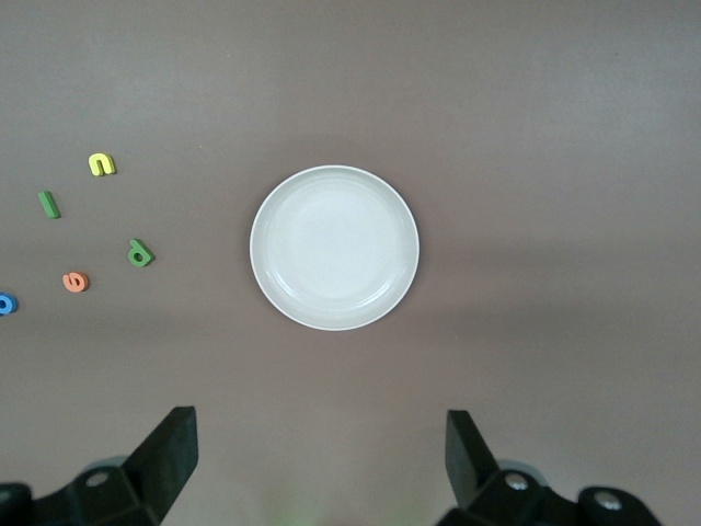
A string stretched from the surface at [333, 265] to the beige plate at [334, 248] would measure 22 mm.
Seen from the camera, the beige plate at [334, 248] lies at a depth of 517 mm.
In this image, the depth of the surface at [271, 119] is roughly 483 mm.
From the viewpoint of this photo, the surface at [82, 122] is 482 mm away.
